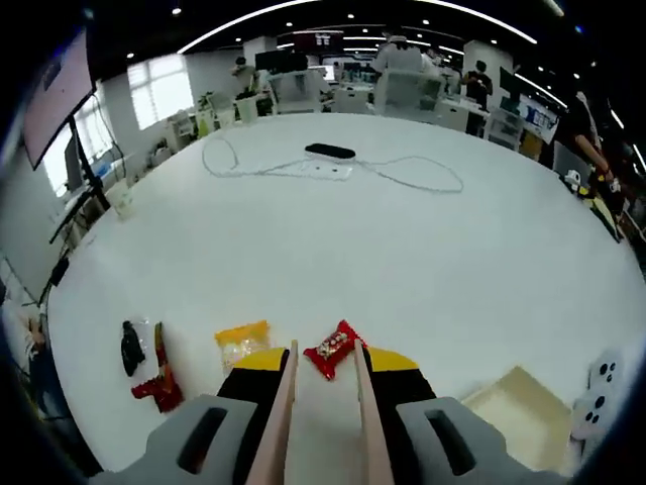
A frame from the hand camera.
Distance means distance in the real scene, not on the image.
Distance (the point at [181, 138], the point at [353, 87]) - 345.7 cm
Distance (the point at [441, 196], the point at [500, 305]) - 20.0 cm
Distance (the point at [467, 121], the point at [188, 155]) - 266.1 cm
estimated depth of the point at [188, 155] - 59.0 cm
